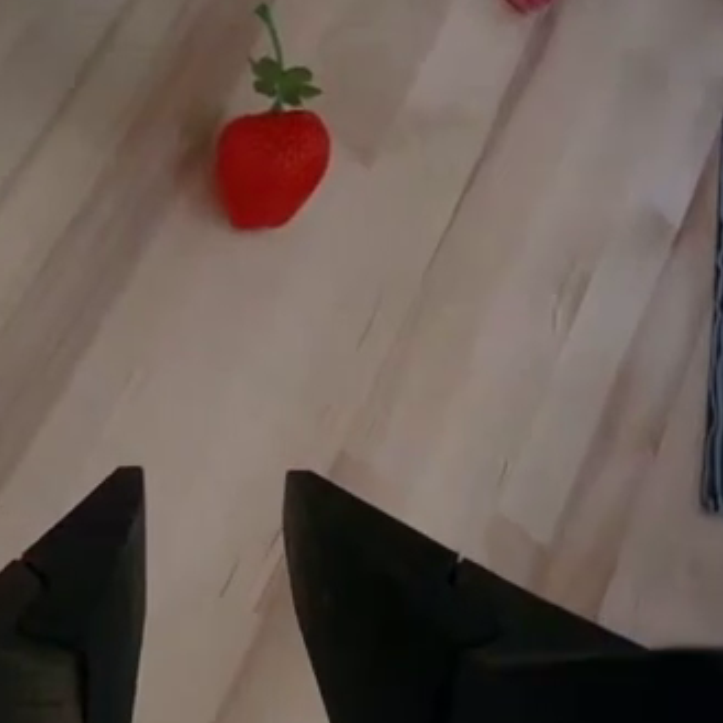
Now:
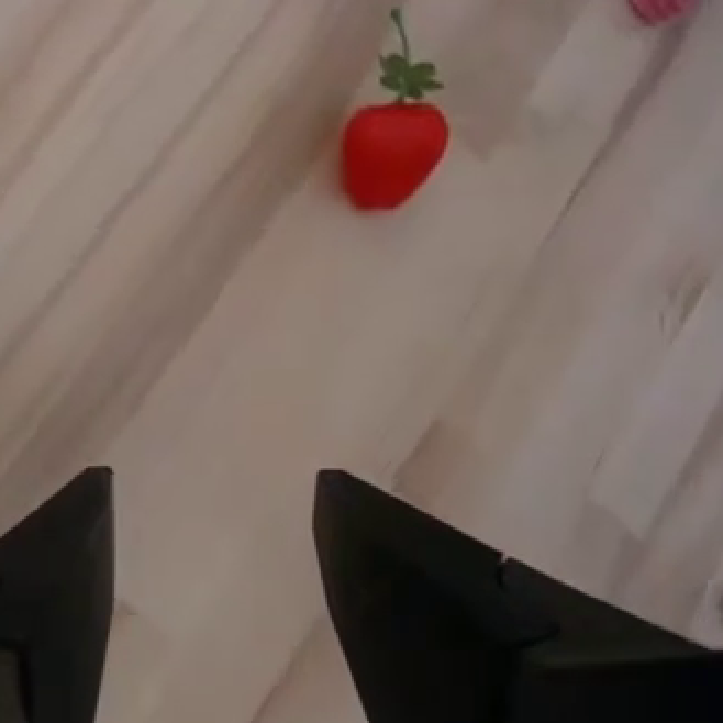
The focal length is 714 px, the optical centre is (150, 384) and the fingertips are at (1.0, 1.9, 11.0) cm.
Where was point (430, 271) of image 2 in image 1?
[322, 291]
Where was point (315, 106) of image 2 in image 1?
[182, 116]
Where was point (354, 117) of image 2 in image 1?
[229, 128]
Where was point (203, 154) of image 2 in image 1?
[58, 177]
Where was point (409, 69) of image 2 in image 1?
[283, 73]
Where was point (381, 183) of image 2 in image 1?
[264, 200]
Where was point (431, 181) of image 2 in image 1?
[317, 194]
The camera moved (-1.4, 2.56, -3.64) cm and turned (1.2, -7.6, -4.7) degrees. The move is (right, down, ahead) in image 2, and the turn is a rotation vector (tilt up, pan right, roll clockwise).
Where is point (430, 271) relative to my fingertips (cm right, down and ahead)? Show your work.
Same point in image 1: (322, 291)
Lens distortion: small
With the camera's turn undone = (322, 291) rotated by (-1.2, 7.6, 4.7) degrees = (432, 321)
Disparity in y = 321 - 271 = 50 px
Pixels from centre = 321 - 384 = -63 px
Depth = (focal length * move down - pixels from centre * move ahead) / disparity = (714 * 2.56 - (-63) * (-3.64)) / 50 = (1827.84 - 229.32) / 50 = 1598.52 / 50 = 32.0 cm
Right of the camera ≈ 12.7 cm
Down from the camera ≈ -5.1 cm
From the fingertips = (right, down, depth) - fingertips = (12.7, -5.1, 32.0) - (1.0, 1.9, 11.0) = (11.7, -7.0, 21.0) cm
Is that point where the fingertips would close? no
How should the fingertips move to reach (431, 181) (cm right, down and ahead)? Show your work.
Same point in image 1: (317, 194)
Lens distortion: small
With the camera's turn undone = (317, 194) rotated by (-1.2, 7.6, 4.7) degrees = (435, 221)
Disparity in y = 221 - 181 = 40 px
Pixels from centre = 221 - 384 = -163 px
Depth = (focal length * move down - pixels from centre * move ahead) / disparity = (714 * 2.56 - (-163) * (-3.64)) / 40 = (1827.84 - 593.32) / 40 = 1234.52 / 40 = 30.9 cm
Right of the camera = (x - centre x) * depth / focal length = (431 - 150) * 30.9 / 714 = 12.2 cm
Down from the camera = (y - centre y) * depth / focal length = (181 - 384) * 30.9 / 714 = -8.8 cm
From the fingertips = (right, down, depth) - fingertips = (12.2, -8.8, 30.9) - (1.0, 1.9, 11.0) = (11.2, -10.7, 19.9) cm
Is that point where the fingertips would close? no
